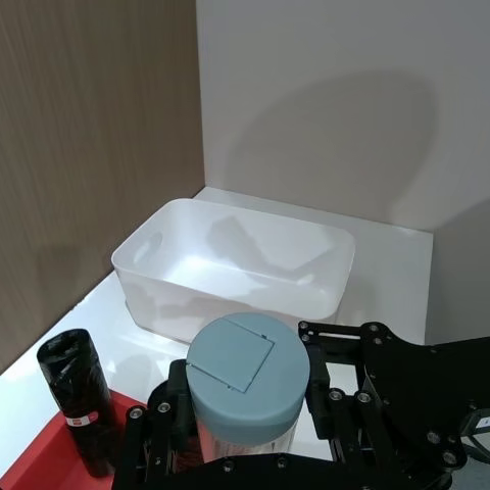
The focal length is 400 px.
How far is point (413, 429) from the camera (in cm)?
19.1
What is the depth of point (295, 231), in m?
0.611
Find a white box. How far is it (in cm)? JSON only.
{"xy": [202, 260], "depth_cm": 70.6}
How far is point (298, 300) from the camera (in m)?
0.629
